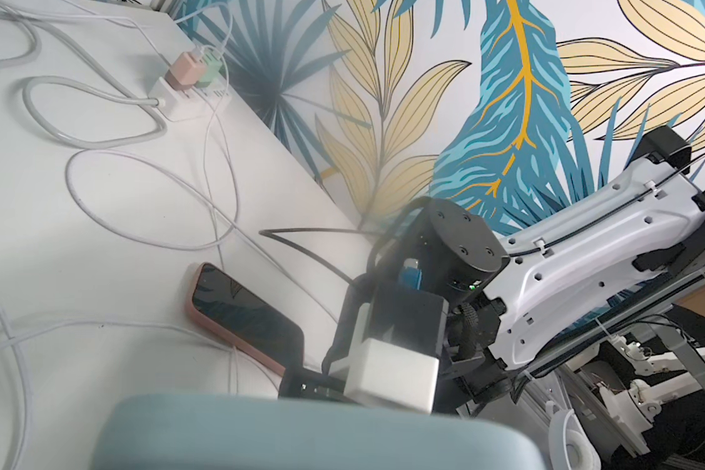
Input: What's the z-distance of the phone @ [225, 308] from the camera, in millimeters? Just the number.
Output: 442
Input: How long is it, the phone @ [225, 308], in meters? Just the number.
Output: 0.148
